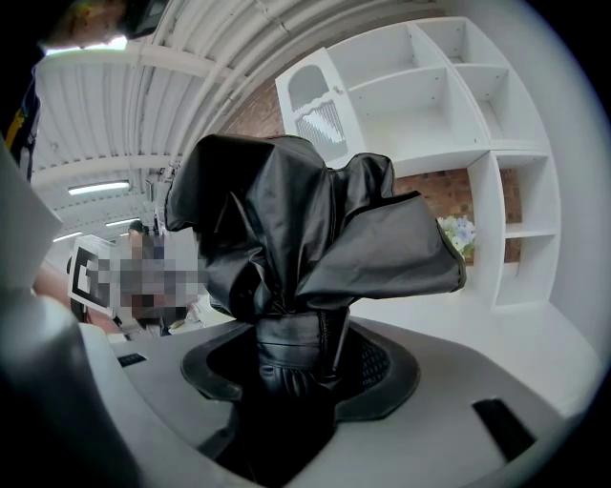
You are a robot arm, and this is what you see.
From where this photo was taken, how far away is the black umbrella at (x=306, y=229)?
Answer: Approximately 0.078 m.
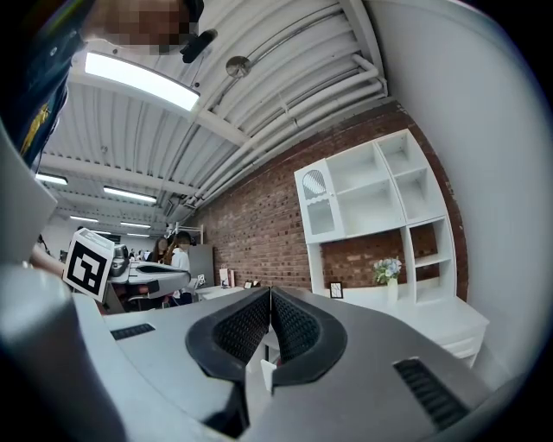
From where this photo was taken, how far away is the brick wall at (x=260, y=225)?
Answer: Approximately 1.717 m.
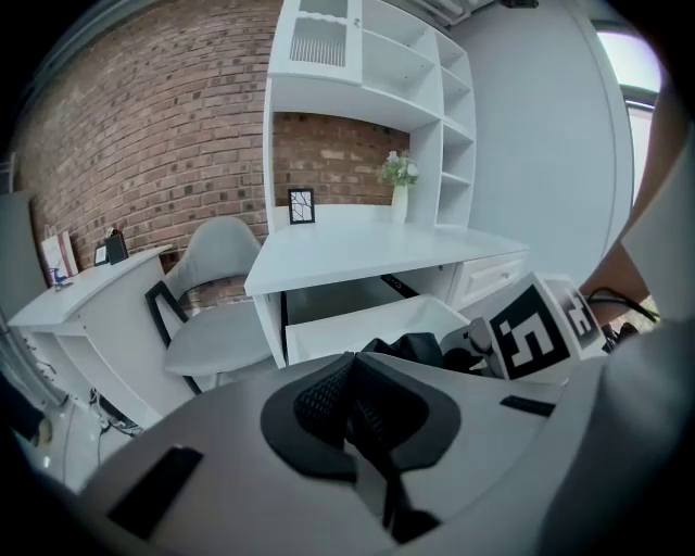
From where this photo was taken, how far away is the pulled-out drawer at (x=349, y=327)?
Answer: Approximately 0.320 m.
